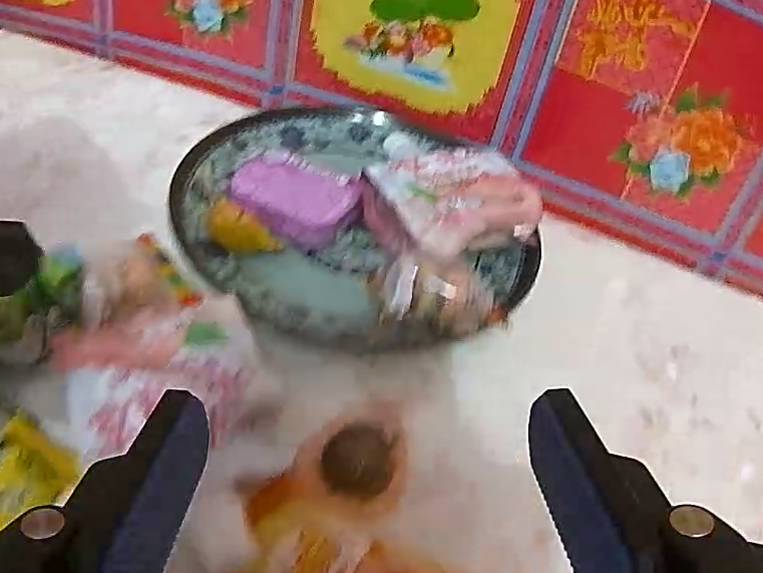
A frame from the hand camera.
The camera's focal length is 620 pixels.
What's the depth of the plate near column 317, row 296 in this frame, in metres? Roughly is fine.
0.26
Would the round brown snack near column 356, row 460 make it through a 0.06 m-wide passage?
yes
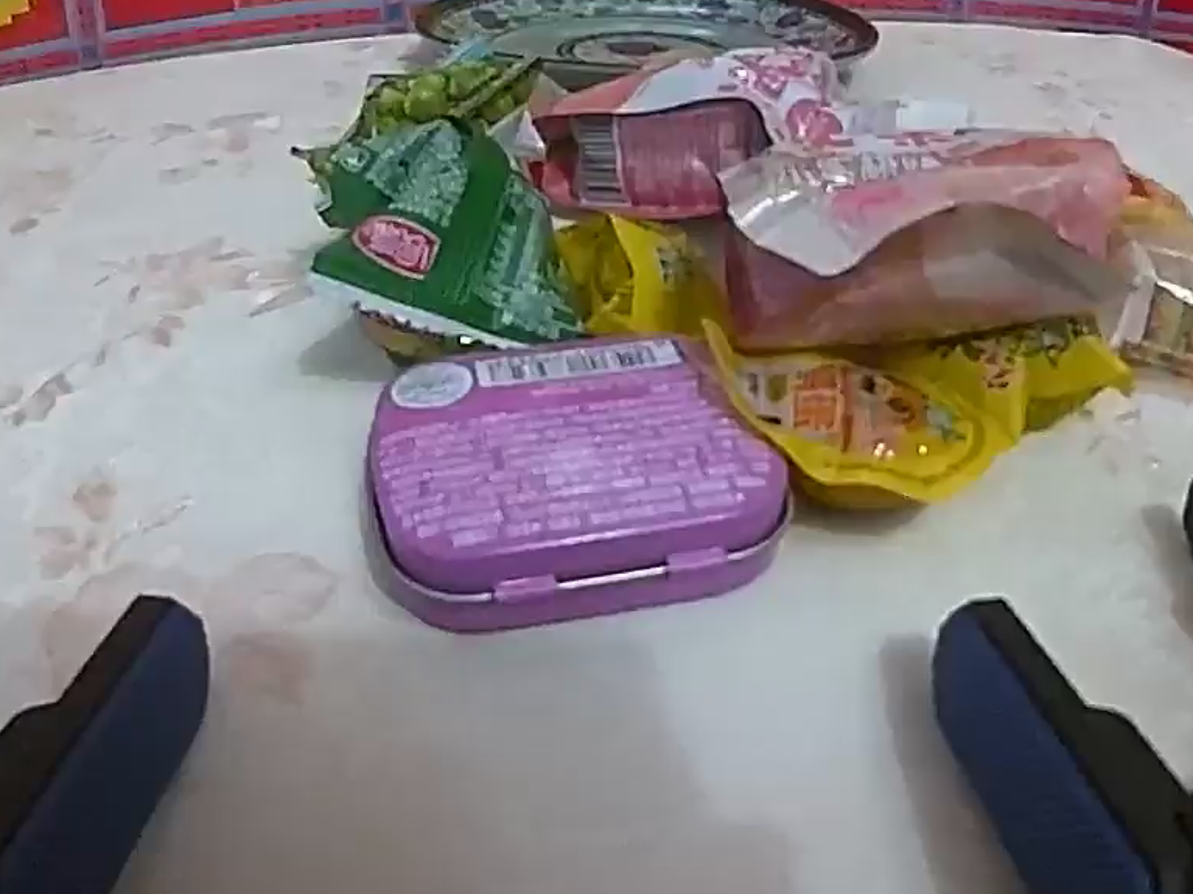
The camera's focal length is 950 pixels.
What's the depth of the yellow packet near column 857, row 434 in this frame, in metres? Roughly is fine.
0.13
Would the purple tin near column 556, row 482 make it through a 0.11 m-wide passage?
yes
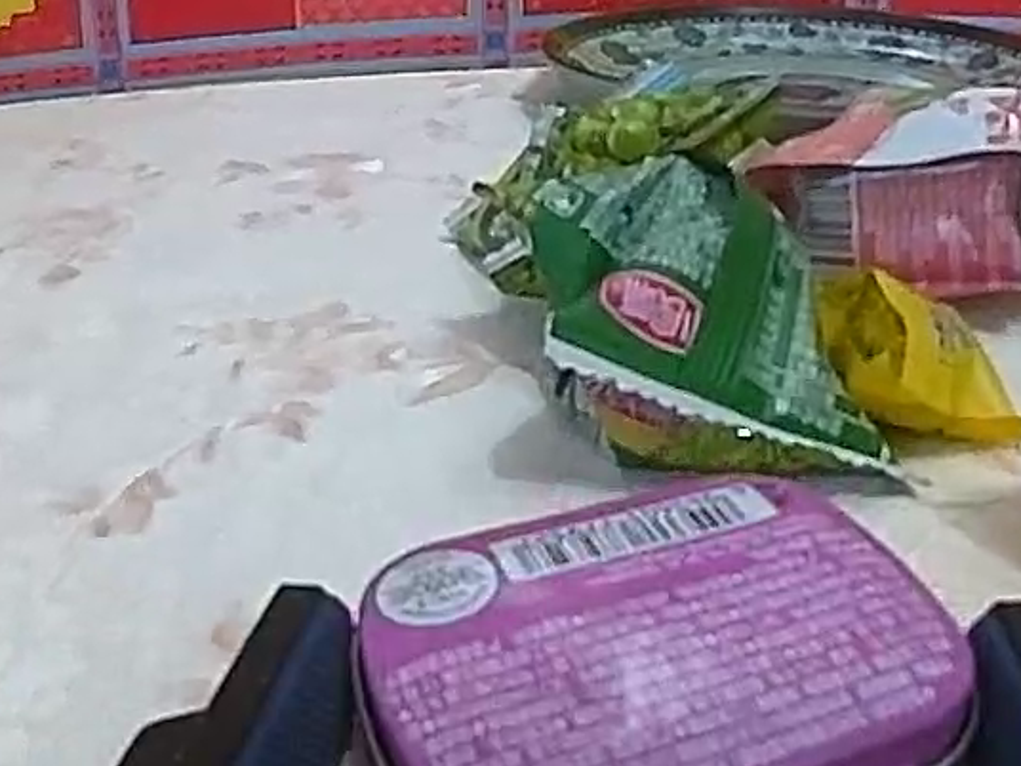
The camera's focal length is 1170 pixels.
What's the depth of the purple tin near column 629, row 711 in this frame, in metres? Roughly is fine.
0.10
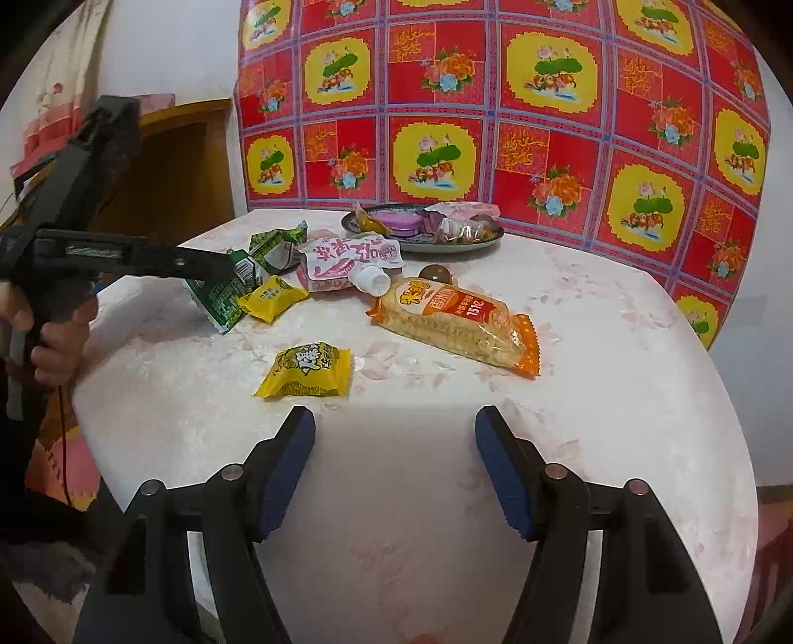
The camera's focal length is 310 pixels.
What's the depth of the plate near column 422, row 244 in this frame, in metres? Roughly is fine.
0.25
